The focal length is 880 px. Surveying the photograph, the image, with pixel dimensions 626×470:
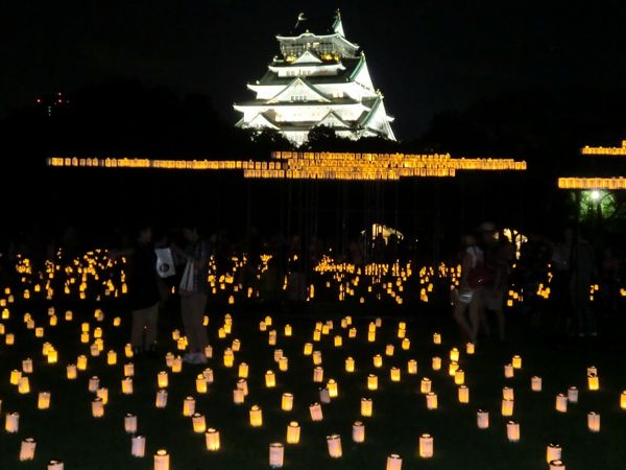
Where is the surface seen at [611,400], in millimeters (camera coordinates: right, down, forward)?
(2949, 1631, 8657)

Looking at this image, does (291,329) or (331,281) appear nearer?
(291,329)

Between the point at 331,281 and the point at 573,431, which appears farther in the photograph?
the point at 331,281

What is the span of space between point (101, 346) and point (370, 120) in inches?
2193

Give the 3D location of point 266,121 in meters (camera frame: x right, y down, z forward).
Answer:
(-3.49, -8.52, 66.07)

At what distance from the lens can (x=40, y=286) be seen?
18.7 m

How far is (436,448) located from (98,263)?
654 inches

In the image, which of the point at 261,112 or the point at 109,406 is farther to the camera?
the point at 261,112

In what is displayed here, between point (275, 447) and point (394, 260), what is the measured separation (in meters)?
16.4

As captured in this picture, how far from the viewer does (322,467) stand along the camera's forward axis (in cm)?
618

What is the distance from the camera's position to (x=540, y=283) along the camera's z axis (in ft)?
55.6

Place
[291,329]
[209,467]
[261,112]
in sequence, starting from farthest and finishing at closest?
[261,112]
[291,329]
[209,467]

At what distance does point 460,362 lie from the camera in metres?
10.7

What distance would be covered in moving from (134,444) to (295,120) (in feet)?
199

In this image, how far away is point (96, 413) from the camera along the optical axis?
7645mm

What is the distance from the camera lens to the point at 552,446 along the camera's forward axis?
601 centimetres

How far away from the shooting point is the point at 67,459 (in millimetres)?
6391

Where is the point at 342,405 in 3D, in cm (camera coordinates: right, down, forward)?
(28, 161, 831)

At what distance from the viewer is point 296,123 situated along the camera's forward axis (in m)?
65.7

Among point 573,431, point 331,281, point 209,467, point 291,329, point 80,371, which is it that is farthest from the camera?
point 331,281

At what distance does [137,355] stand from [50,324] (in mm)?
3264

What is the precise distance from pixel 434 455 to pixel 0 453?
3204 millimetres

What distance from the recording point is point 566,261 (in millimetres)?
13241
